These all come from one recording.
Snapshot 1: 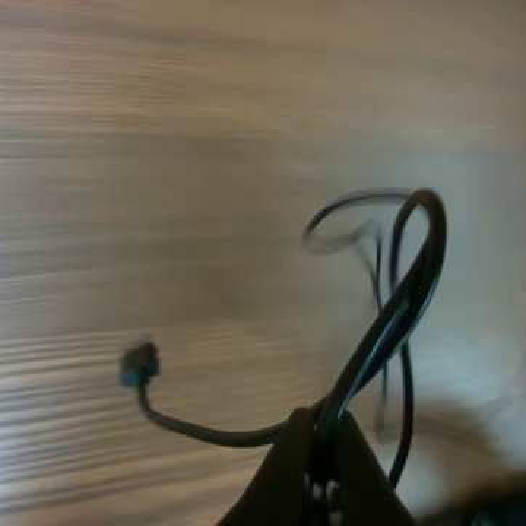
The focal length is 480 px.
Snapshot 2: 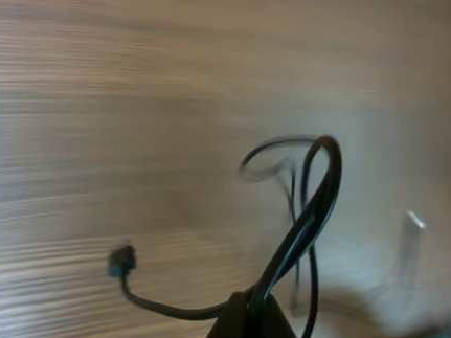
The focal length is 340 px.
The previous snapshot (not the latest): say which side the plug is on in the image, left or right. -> left
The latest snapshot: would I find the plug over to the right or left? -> left
